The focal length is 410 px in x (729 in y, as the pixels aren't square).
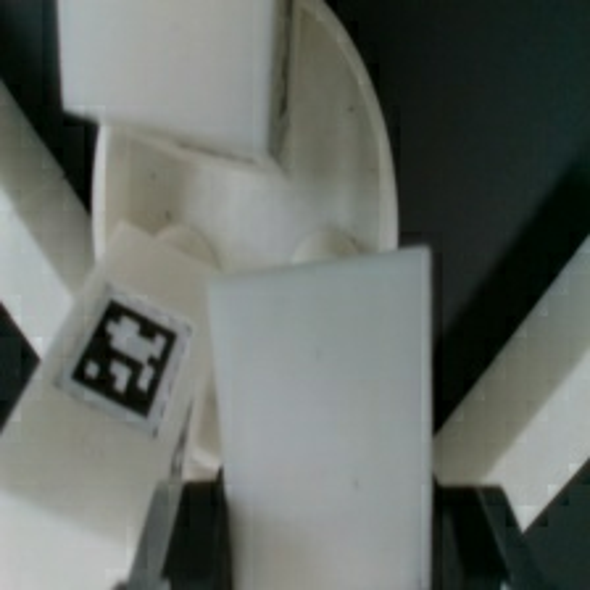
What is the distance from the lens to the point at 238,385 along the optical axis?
8.0 centimetres

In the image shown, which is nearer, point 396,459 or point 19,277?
point 396,459

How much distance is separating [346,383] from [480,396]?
0.110m

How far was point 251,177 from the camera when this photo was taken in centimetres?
15.5

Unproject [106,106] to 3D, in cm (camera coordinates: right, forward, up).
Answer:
(-3.3, 7.1, 1.8)

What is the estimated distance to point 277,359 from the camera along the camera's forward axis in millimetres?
79

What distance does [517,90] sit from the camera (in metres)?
0.152

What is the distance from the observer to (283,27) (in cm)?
8.0

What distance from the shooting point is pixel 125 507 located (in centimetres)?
9.5

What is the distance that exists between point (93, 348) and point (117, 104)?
2.16 inches

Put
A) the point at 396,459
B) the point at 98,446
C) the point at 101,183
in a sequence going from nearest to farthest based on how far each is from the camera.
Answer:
the point at 396,459 → the point at 98,446 → the point at 101,183

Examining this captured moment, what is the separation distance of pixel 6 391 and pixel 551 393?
22.4cm

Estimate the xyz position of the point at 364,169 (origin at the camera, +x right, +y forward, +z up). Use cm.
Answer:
(2.4, 15.1, 2.5)

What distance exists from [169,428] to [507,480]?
4.56 inches

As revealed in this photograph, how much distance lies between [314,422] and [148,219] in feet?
0.333

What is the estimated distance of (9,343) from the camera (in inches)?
7.28

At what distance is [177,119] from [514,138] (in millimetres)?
132

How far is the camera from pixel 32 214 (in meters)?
0.148

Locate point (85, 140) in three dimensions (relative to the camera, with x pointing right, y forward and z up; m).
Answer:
(-0.085, 0.165, 0.033)

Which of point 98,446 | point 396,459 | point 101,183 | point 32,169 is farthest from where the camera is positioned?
point 32,169

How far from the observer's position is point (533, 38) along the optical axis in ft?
0.486

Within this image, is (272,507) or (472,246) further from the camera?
(472,246)

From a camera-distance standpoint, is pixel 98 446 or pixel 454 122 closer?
pixel 98 446
